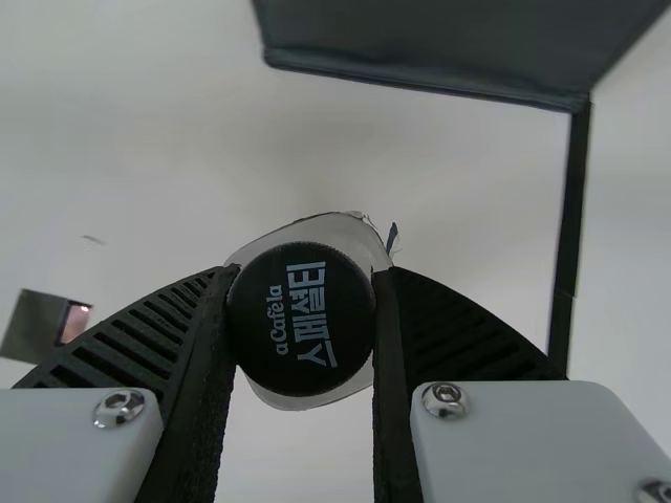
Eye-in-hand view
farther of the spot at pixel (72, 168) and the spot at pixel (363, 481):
The spot at pixel (72, 168).
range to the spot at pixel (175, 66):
40.2 cm.
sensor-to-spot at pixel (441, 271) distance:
34.6 cm.
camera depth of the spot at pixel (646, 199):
35.1 cm.
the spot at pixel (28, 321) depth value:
35.6 cm.
